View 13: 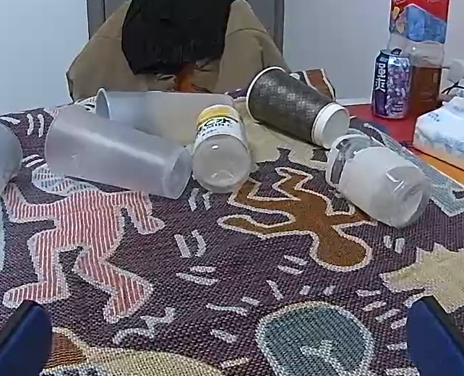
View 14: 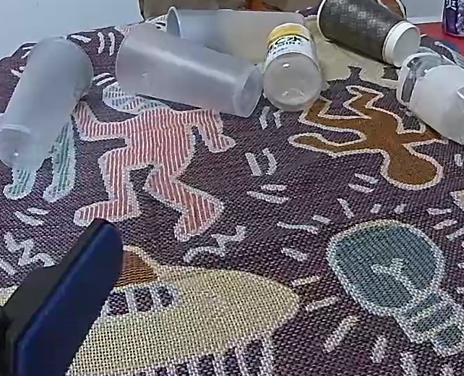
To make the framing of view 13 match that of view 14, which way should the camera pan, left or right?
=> left
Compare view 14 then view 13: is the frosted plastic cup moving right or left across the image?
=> left
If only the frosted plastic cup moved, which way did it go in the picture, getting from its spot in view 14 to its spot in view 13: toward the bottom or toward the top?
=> toward the bottom
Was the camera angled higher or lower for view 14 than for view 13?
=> lower
